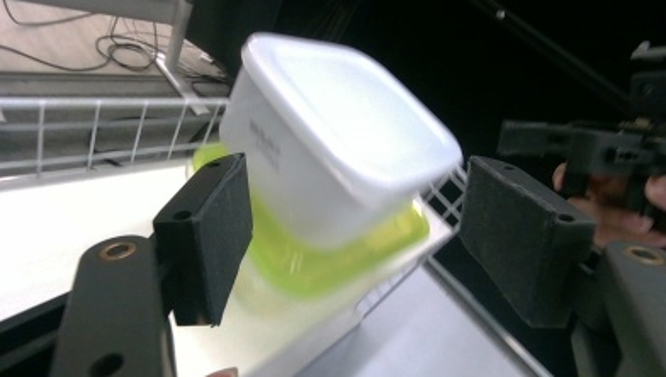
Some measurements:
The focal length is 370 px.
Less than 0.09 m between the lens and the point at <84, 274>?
yes
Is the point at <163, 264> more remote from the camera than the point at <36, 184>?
no
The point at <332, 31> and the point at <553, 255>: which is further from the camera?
point at <332, 31>
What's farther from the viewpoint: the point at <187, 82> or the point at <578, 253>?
point at <187, 82>
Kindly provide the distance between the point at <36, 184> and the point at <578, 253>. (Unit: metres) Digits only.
0.260
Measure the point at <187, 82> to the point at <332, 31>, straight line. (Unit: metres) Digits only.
0.968
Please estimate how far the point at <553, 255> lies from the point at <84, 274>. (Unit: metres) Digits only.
0.093
